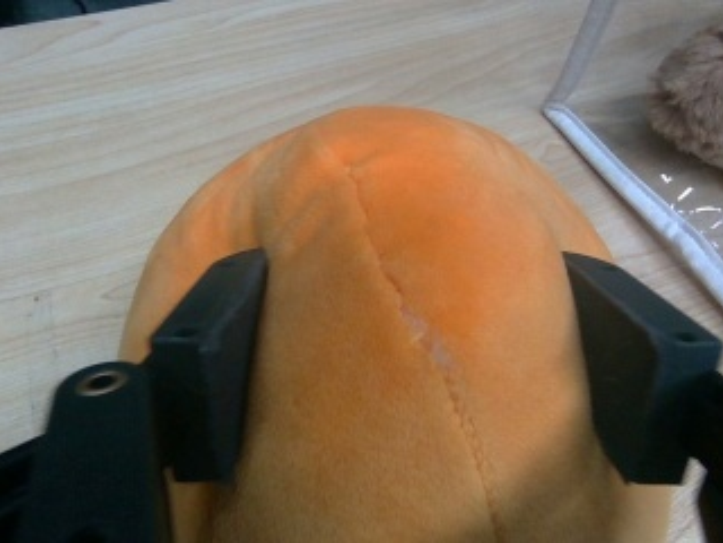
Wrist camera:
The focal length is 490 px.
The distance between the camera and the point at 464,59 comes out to 27.1cm.
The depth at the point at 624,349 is 7.7cm.
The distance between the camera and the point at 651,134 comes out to 24.0cm.
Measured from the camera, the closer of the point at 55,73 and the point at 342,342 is the point at 342,342.
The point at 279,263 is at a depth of 9.6cm.
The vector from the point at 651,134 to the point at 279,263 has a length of 22.5cm.
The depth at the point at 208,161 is 22.3cm.
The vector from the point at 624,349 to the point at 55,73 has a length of 29.1cm.
